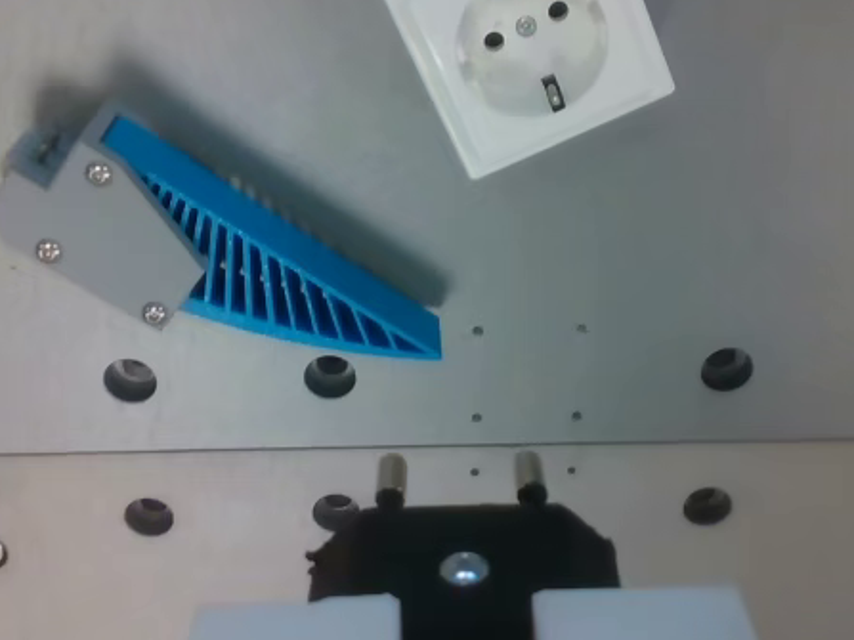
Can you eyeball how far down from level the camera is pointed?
approximately 61°
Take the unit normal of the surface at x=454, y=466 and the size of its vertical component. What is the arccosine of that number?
approximately 0°
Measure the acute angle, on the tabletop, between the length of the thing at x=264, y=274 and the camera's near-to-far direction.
approximately 52°
